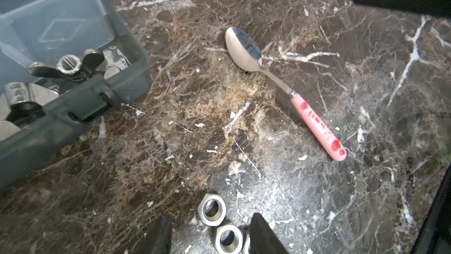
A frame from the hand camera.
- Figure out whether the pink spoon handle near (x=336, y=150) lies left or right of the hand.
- I'd say right.
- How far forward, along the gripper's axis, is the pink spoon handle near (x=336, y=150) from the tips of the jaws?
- Still 3.3 in.
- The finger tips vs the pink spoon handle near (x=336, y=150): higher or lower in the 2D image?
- The finger tips are lower in the 2D image.
